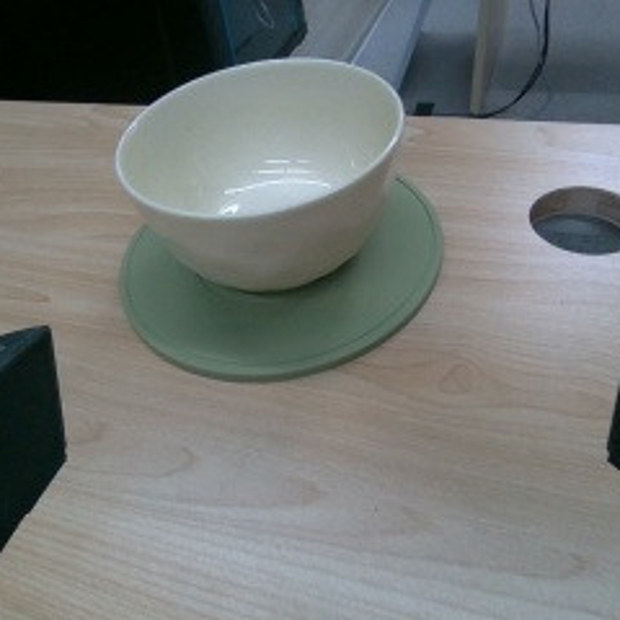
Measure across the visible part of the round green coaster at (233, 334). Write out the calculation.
Real span ≈ 14.7 cm
Edge pixels: (129, 319), (441, 259)
Span in the image = √((441 - 129)² + (319 - 259)²) = 318 px
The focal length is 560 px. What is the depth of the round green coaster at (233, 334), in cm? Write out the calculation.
Distance from the camera = focal length · real span / span in the image = 560 · 14.7 / 318 = 25.9 cm
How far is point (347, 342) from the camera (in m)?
0.233
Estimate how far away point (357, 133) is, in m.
0.270
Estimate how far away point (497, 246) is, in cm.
26.1
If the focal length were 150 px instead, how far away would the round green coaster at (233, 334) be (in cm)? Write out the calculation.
Distance from the camera = focal length · real span / span in the image = 150 · 14.7 / 318 = 6.9 cm
